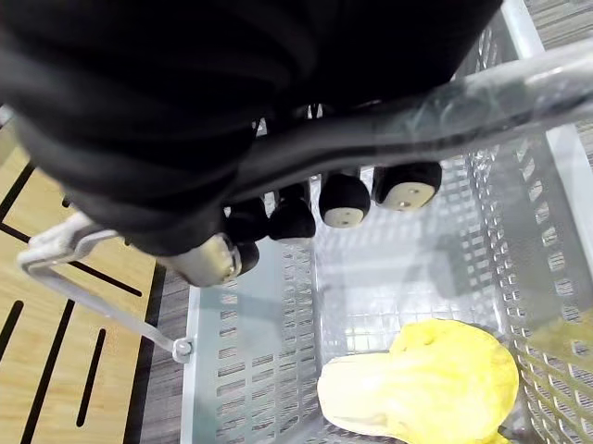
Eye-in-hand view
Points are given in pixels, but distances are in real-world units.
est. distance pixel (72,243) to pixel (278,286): 9 in
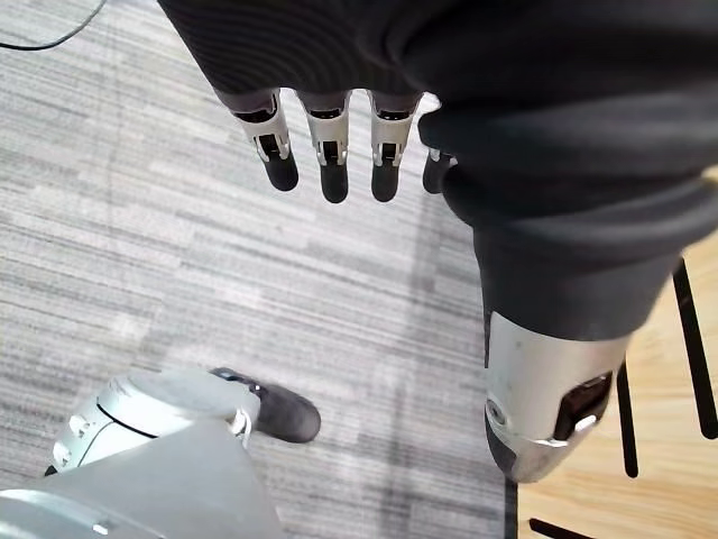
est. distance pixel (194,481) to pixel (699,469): 16 in
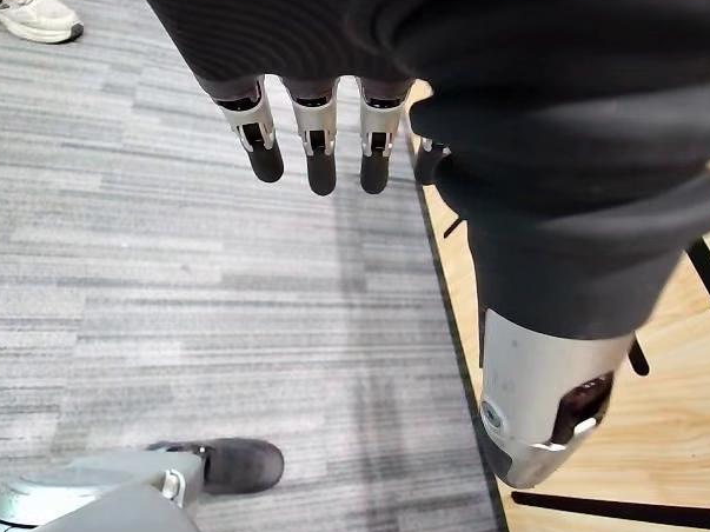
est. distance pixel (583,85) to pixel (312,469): 23 in
